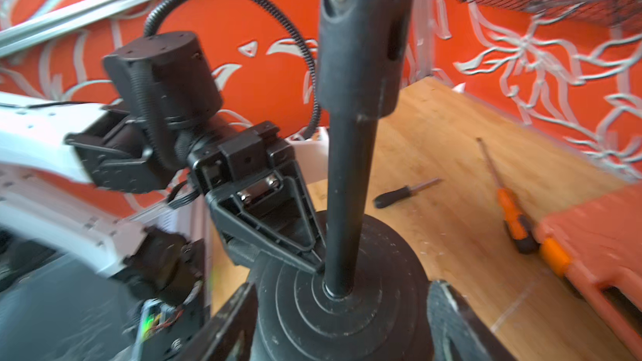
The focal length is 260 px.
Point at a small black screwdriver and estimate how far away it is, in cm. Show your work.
Position in the image: (395, 196)
Edges: (374, 204), (437, 177)
Size in pixels = √((437 - 374)² + (204 - 177)²) = 69 px
Physical size ≈ 14.0 cm
Depth = focal length × physical size / size in pixels = 260 × 14.0 / 69 = 52.8 cm
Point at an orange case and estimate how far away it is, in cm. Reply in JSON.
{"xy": [641, 239], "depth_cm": 31.7}
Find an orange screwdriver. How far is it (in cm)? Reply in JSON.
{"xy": [518, 225], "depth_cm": 39.2}
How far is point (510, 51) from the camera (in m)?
0.57
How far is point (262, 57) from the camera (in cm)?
65.3
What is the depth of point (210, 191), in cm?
18.0
